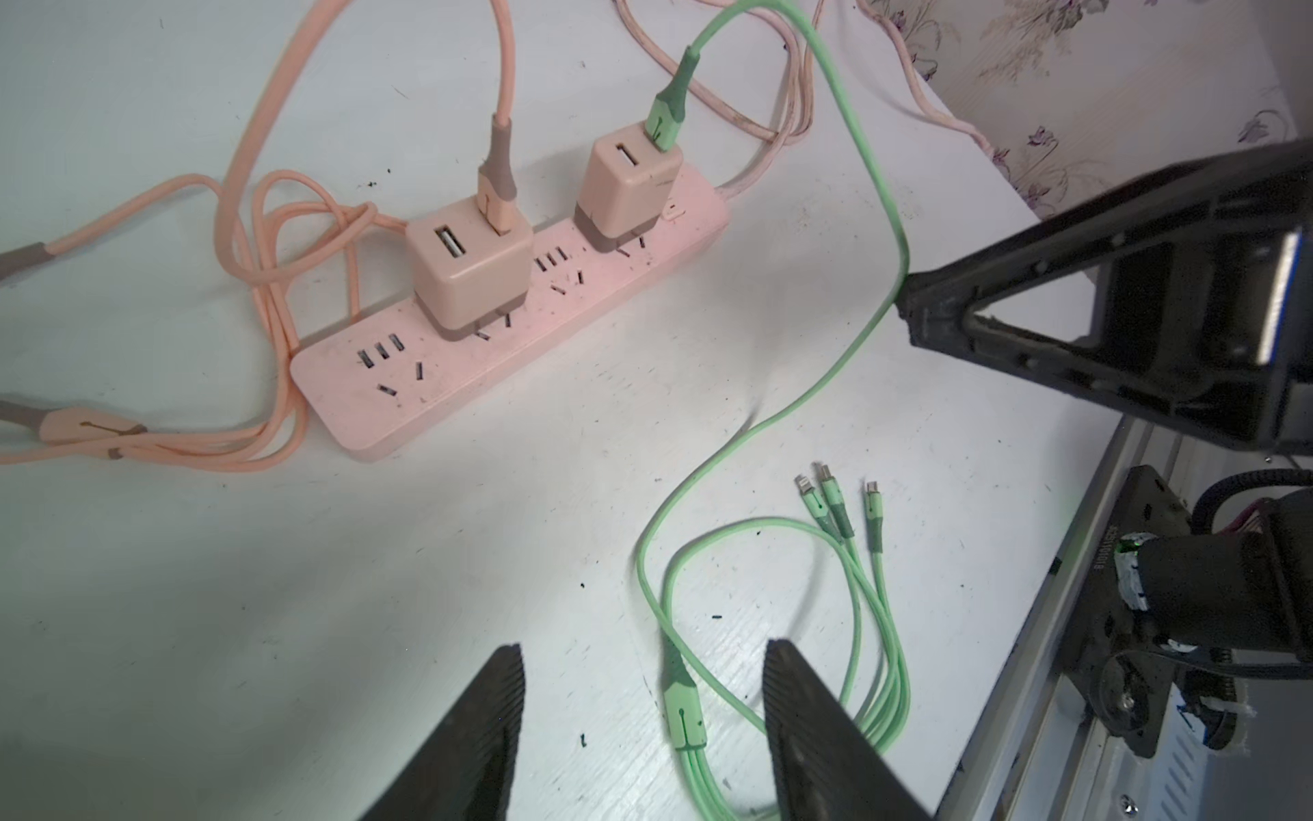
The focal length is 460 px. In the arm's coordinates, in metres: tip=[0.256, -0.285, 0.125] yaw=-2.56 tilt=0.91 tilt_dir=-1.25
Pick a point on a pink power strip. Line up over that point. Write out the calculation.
Pink power strip: pixel (385, 378)
Where the gripper would land: (566, 639)
Gap right in the picture ≈ -0.081 m
Gap up in the picture ≈ 0.089 m
Picture right, in the arm's axes = (cos(yaw), sin(yaw)) = (cos(-2.56), sin(-2.56)) = (-0.836, -0.549)
Picture up, in the arm's axes = (-sin(yaw), cos(yaw)) = (0.549, -0.836)
Move = gap right * picture right + gap up * picture up = -0.081 * (-0.836, -0.549) + 0.089 * (0.549, -0.836) = (0.117, -0.030) m
New position = tip + move = (0.256, -0.285) + (0.117, -0.030) = (0.373, -0.315) m
Distance to move = sqrt(0.117^2 + (-0.030)^2) = 0.121 m
Lined up before the move (within 0.02 m)? 0.121 >= 0.02, so no
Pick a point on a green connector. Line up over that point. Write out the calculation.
Green connector: pixel (667, 107)
Where the gripper would land: (566, 639)
Gap right in the picture ≈ 0.015 m
Gap up in the picture ≈ 0.187 m
Picture right, in the arm's axes = (cos(yaw), sin(yaw)) = (cos(-2.56), sin(-2.56)) = (-0.836, -0.549)
Picture up, in the arm's axes = (-sin(yaw), cos(yaw)) = (0.549, -0.836)
Move = gap right * picture right + gap up * picture up = 0.015 * (-0.836, -0.549) + 0.187 * (0.549, -0.836) = (0.090, -0.165) m
New position = tip + move = (0.256, -0.285) + (0.090, -0.165) = (0.346, -0.450) m
Distance to move = sqrt(0.090^2 + (-0.165)^2) = 0.188 m
Lined up before the move (within 0.02 m)? 0.188 >= 0.02, so no
